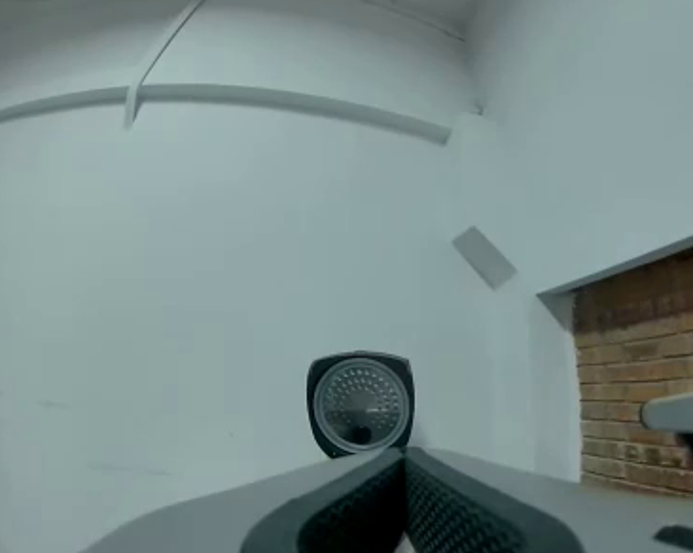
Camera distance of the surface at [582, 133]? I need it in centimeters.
64.4 cm
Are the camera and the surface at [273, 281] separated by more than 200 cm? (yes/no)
No
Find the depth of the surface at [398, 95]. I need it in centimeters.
109.6 cm
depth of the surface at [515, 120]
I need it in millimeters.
955 mm
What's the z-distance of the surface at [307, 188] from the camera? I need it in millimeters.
945 mm
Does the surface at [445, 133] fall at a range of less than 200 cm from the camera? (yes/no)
Yes
